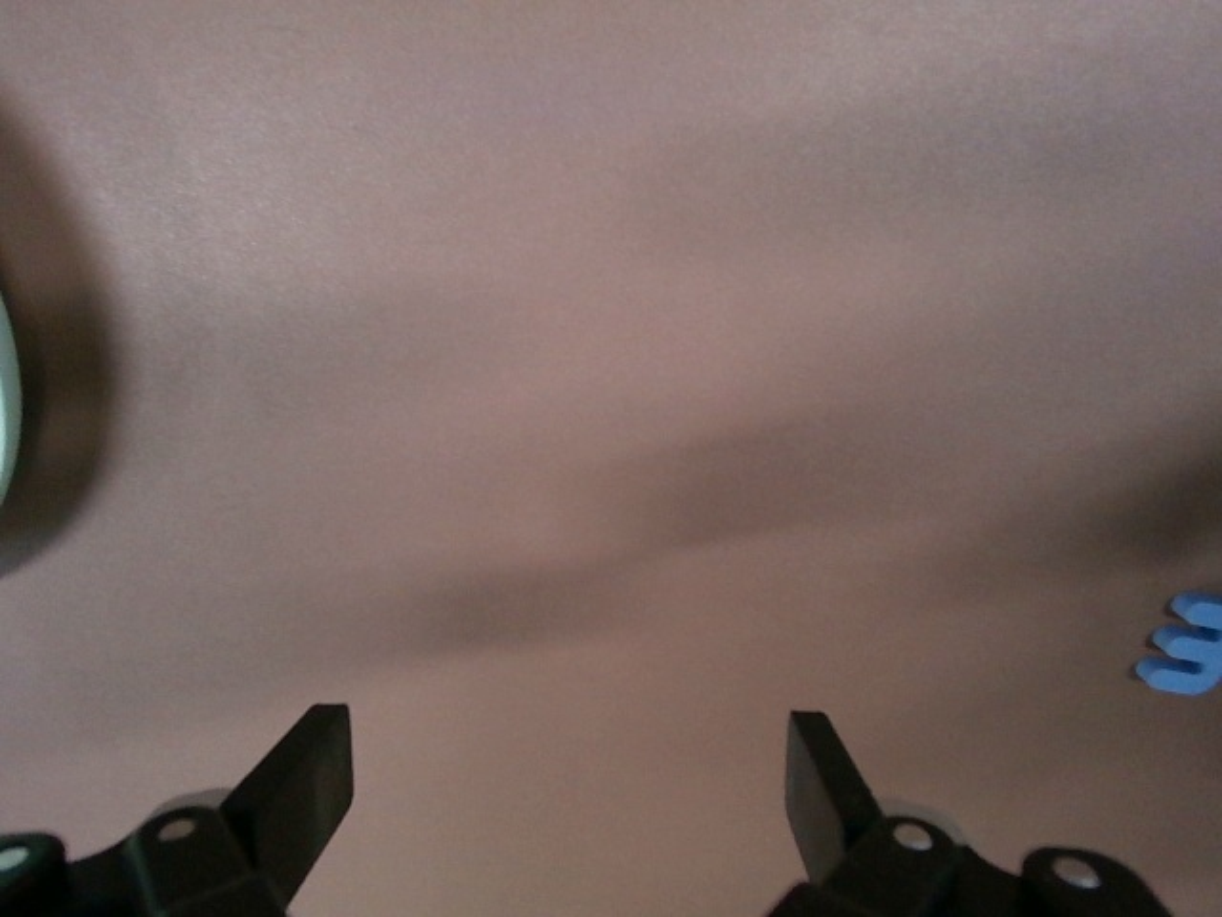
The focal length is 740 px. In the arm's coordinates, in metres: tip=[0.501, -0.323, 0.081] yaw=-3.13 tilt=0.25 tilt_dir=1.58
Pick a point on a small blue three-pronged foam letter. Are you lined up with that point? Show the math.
Small blue three-pronged foam letter: pixel (1190, 669)
Where the gripper would land: (584, 564)
Gap right in the picture ≈ 0.213 m
Gap up in the picture ≈ -0.046 m
Picture right, in the arm's axes = (cos(yaw), sin(yaw)) = (cos(-3.13), sin(-3.13)) = (-1.000, -0.012)
Picture up, in the arm's axes = (-sin(yaw), cos(yaw)) = (0.012, -1.000)
Move = gap right × picture right + gap up × picture up = 0.213 × (-1.000, -0.012) + (-0.046) × (0.012, -1.000) = (-0.214, 0.043) m
New position = tip + move = (0.501, -0.323) + (-0.214, 0.043) = (0.287, -0.280) m
Length of the move = √((-0.214)² + 0.043²) = 0.218 m
Lined up (within 0.02 m)? 0.218 ≥ 0.02, so no
